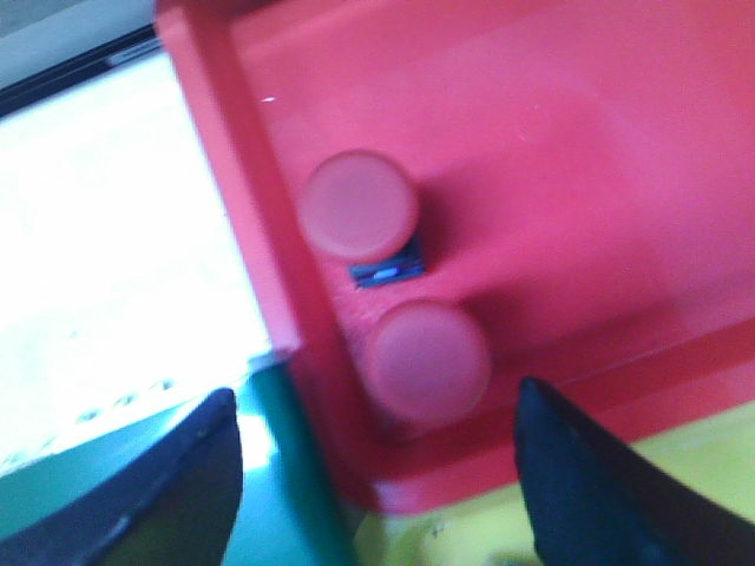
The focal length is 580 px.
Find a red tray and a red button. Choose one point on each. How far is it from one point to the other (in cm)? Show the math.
Red tray: at (572, 136), depth ~ 25.1 cm
Red button: at (358, 203), depth ~ 18.1 cm
Gap across the image ~ 9.8 cm
Depth gap = 25.1 - 18.1 = 7.0 cm
Straight-line distance = sqrt(gap across the image**2 + depth gap**2) = sqrt(9.8**2 + 7.0**2) = 12.0 cm
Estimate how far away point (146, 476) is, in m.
0.081
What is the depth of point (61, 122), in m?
0.287
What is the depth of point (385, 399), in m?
0.173
